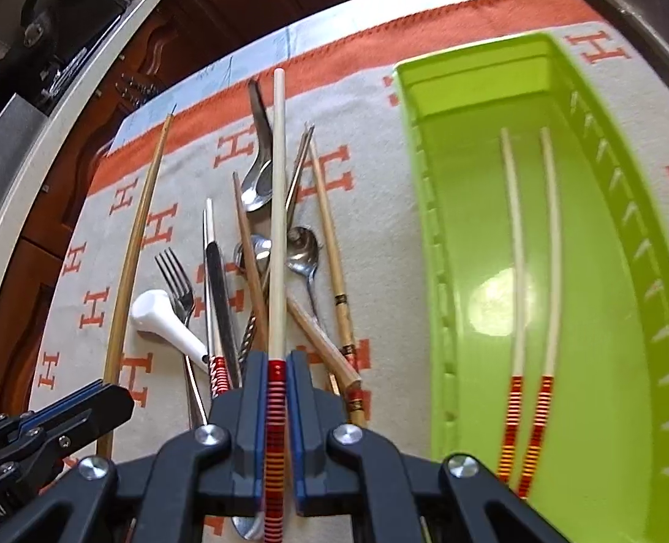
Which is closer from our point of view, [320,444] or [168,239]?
[320,444]

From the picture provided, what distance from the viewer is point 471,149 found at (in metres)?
0.224

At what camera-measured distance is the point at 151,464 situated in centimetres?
6.9

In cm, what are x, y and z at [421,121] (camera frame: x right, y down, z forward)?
(6.4, -10.5, 24.6)

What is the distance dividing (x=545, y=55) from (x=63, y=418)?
1.102ft

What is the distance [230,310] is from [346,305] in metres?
0.084

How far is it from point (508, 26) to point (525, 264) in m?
0.235

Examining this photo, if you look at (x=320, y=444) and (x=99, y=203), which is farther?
(x=99, y=203)

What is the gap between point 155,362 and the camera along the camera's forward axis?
0.263 meters

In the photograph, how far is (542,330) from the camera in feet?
0.541

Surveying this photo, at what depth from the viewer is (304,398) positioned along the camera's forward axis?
3.80 inches

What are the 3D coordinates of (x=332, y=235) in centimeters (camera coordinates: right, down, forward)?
(-0.1, -2.3, 23.9)

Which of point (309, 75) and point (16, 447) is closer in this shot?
point (16, 447)

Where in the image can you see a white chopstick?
(277, 209)

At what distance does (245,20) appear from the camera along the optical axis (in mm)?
873

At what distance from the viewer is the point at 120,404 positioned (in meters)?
0.138

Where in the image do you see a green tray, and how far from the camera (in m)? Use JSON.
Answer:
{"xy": [470, 185], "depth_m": 0.215}

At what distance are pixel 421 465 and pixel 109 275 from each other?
1.207 ft

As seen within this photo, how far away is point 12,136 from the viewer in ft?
1.399
